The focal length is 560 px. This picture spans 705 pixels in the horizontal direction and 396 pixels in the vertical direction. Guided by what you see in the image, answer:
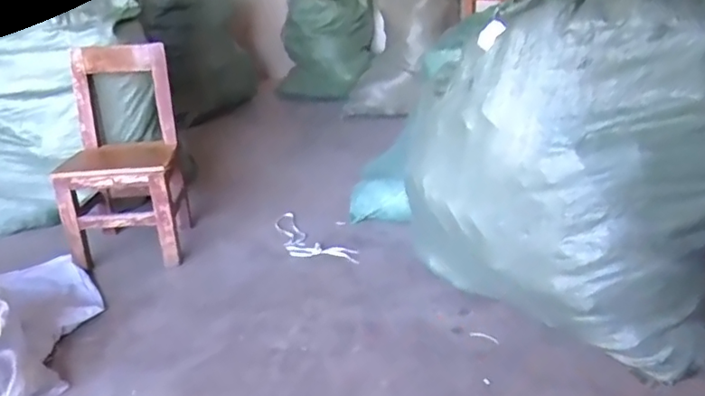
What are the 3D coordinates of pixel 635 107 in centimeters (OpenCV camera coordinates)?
(57.0, -18.3, 112.1)

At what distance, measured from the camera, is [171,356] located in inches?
51.40

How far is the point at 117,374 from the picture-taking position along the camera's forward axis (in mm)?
1248

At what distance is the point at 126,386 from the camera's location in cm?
121.1

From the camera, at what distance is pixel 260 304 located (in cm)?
147.8

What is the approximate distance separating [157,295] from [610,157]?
1191 mm

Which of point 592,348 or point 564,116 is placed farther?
point 592,348

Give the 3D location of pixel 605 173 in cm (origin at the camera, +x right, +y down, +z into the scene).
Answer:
(51.1, -5.0, 112.7)

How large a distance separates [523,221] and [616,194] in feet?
0.641

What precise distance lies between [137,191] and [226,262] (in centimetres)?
44.6

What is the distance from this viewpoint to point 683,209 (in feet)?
4.105

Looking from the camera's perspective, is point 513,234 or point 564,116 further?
point 513,234

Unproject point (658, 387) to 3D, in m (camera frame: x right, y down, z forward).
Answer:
(0.667, 0.413, 1.215)

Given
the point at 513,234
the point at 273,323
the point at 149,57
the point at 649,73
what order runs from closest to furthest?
the point at 649,73 < the point at 513,234 < the point at 273,323 < the point at 149,57

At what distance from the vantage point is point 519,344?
145.8 centimetres

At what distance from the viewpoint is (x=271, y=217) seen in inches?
79.57

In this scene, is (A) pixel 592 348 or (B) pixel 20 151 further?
(B) pixel 20 151

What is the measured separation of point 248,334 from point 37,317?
1.724 ft

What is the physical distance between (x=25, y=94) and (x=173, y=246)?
2.341 feet

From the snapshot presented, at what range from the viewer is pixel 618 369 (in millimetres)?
1258

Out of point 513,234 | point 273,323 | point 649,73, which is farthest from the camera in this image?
point 273,323

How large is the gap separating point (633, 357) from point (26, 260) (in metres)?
1.817

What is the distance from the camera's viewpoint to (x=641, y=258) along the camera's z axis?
1.188 m
